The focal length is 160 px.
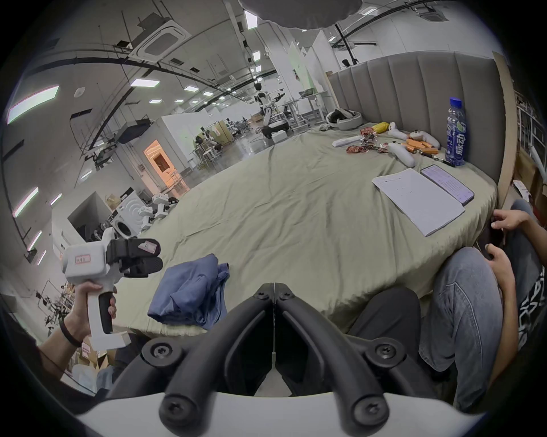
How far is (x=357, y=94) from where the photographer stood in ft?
2.159

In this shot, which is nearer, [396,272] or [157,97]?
[396,272]

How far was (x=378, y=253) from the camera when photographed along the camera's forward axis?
24.1 cm

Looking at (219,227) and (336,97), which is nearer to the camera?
(219,227)

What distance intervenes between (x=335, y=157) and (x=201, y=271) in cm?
58.7

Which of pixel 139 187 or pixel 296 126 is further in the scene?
pixel 139 187

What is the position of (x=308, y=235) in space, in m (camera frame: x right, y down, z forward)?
(0.075, 0.037, 0.346)

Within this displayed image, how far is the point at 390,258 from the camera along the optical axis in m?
0.223

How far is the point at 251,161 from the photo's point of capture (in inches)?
39.39

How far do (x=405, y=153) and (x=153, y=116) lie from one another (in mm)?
8858

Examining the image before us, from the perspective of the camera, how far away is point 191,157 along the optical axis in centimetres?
645.0

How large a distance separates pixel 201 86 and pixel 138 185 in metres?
5.503

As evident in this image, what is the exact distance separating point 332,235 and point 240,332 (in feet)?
0.959

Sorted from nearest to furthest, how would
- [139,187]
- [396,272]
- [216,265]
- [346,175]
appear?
1. [396,272]
2. [216,265]
3. [346,175]
4. [139,187]

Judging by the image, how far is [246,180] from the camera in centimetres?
77.3

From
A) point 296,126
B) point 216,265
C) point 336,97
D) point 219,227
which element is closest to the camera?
point 216,265

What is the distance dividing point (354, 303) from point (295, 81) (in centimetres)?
651.2

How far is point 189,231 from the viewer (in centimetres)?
61.9

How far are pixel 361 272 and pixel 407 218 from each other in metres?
0.152

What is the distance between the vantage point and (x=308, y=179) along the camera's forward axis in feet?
1.722

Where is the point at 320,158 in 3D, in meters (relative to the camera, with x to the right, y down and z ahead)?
(0.192, -0.245, 0.613)

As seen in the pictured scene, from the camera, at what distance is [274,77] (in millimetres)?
5186

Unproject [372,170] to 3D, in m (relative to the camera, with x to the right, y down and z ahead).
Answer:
(0.297, -0.147, 0.417)
